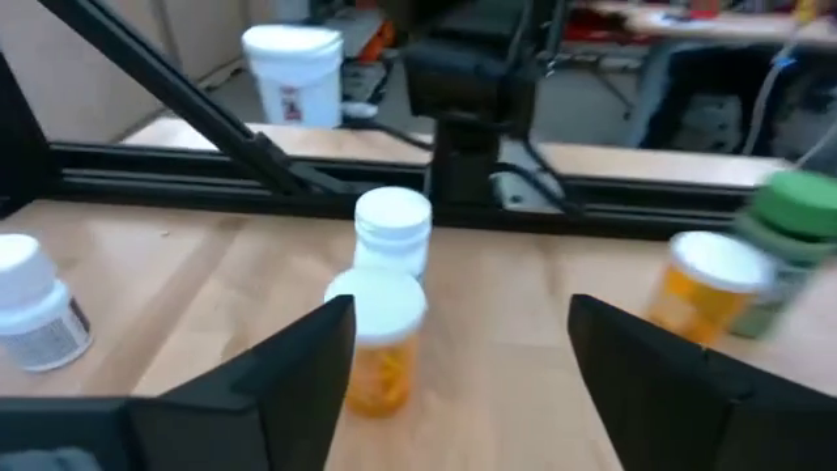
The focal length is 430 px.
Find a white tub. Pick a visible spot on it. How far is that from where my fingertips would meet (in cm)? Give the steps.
Where the fingertips would meet: at (463, 310), depth: about 10.9 cm
White tub: at (294, 72), depth: about 180.7 cm
Forward = object depth - fingertip depth = 180.7 - 10.9 = 169.8 cm
Right of the fingertips: about -55.3 cm
Down from the fingertips: about -72.7 cm
Total distance = sqrt(forward^2 + right^2 + down^2) = sqrt(169.8^2 + (-55.3)^2 + (-72.7)^2) = 192.8 cm
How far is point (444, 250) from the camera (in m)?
0.324
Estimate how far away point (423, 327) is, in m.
0.261
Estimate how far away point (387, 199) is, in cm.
22.0
